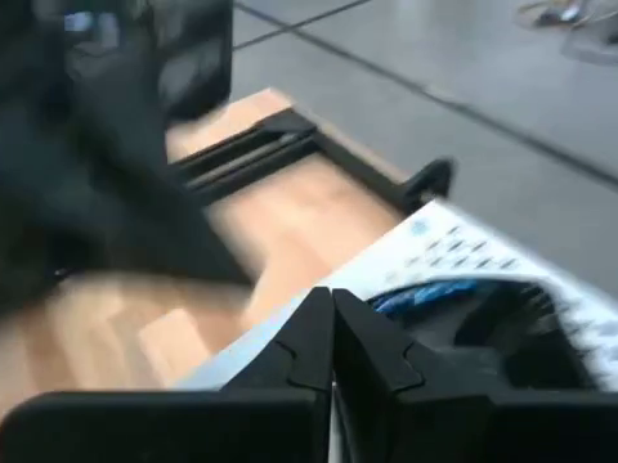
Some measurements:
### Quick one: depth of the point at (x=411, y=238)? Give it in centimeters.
The point at (x=411, y=238) lies at roughly 22.7 centimeters from the camera.

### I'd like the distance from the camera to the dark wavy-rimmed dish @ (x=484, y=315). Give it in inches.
In this image, the depth of the dark wavy-rimmed dish @ (x=484, y=315) is roughly 7.3 inches.

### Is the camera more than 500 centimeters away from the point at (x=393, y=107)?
nope

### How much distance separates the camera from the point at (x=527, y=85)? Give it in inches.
The point at (x=527, y=85) sits 84.5 inches from the camera.

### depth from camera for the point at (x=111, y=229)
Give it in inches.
The z-distance from the camera to the point at (x=111, y=229) is 4.3 inches.

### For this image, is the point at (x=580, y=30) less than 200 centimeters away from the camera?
nope

